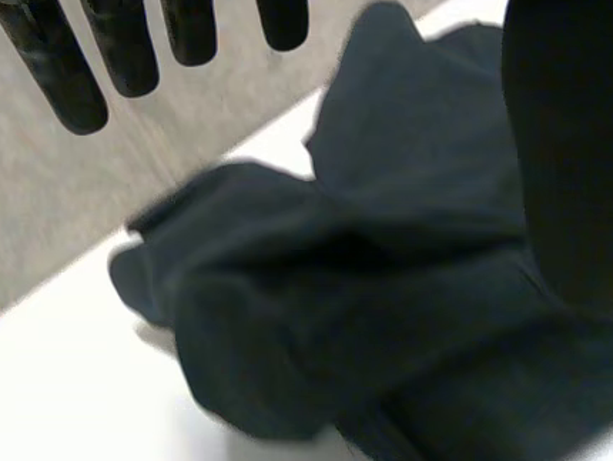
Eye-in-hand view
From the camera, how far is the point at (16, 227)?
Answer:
62.1 centimetres.
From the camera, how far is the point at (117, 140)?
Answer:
66.5 centimetres.
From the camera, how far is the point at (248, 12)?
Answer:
72.6 centimetres.
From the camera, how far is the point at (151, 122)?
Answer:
68.3 centimetres.
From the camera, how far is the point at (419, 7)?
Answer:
86.4 centimetres.
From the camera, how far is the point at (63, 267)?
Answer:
65.1 centimetres.
